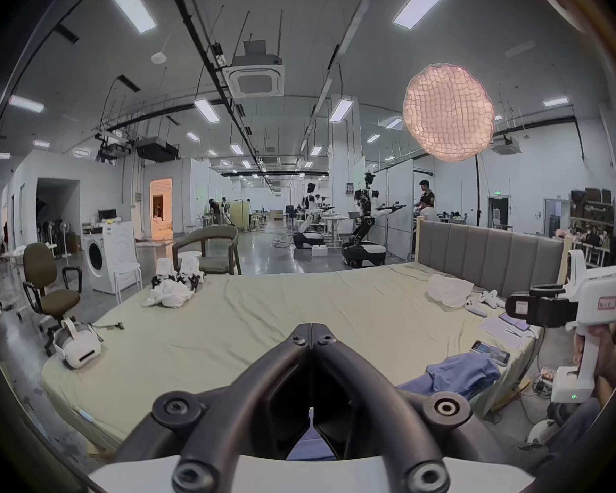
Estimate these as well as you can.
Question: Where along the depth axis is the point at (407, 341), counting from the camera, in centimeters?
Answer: 56.3 cm

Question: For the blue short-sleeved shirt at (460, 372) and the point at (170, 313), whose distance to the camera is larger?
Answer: the point at (170, 313)

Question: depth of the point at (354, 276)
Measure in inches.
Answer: 49.2 in

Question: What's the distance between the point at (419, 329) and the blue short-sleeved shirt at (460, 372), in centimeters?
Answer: 27.0 cm

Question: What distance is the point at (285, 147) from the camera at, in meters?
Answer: 8.270 m

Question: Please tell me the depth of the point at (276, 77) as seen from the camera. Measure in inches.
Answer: 99.9 in

